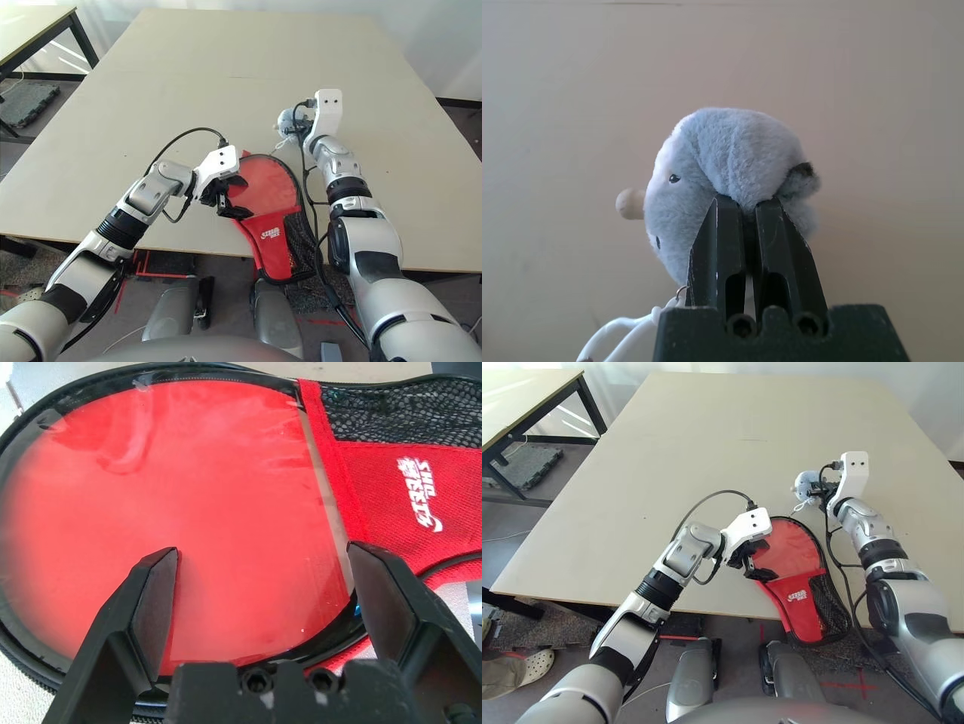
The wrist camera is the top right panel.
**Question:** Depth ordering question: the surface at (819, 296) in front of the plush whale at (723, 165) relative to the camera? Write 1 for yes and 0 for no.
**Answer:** 1

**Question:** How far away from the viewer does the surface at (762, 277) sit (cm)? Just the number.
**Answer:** 8.4

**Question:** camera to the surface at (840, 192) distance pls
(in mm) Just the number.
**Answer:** 176

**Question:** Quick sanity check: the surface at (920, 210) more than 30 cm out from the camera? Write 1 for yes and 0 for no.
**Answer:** 0

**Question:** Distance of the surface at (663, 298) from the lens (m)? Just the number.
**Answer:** 0.153

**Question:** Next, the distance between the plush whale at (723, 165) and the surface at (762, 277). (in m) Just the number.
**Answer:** 0.044

